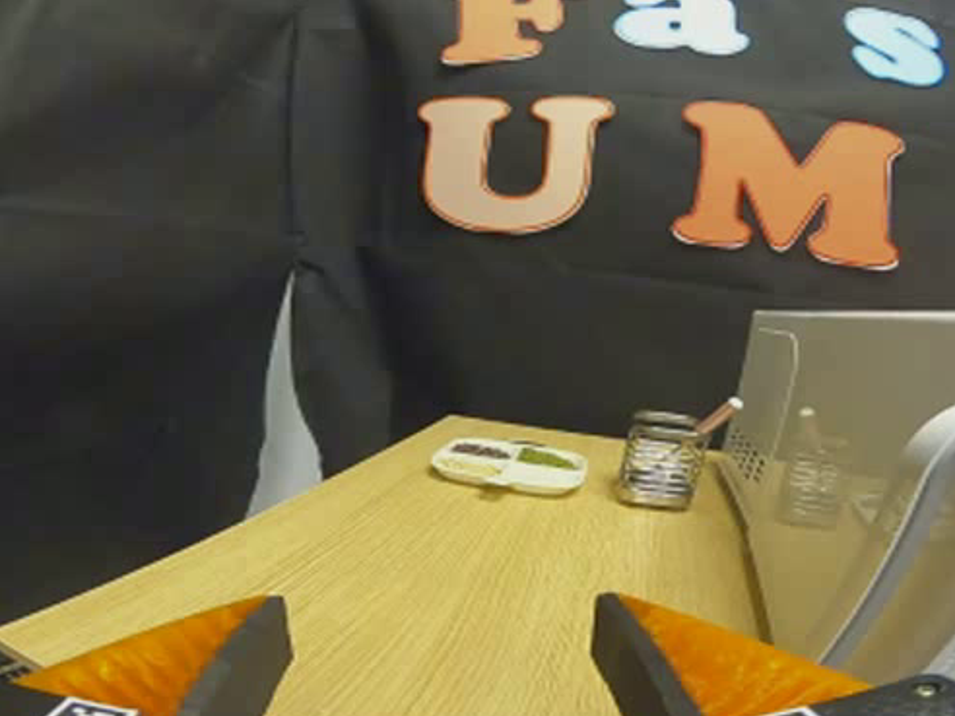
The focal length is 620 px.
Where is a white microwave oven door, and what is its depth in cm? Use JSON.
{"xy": [938, 509], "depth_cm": 17.3}
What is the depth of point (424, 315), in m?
1.063
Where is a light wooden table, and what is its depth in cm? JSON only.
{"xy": [451, 625], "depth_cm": 35.1}
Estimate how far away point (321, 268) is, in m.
1.139
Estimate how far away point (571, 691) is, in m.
0.283
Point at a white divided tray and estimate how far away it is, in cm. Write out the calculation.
Pixel: (513, 458)
Edges: (433, 454), (585, 476)
Size in pixels = √((585 - 433)² + (476 - 454)²) = 154 px
True size ≈ 17.2 cm
Depth = focal length × true size / size in pixels = 620 × 17.2 / 154 = 69.2 cm
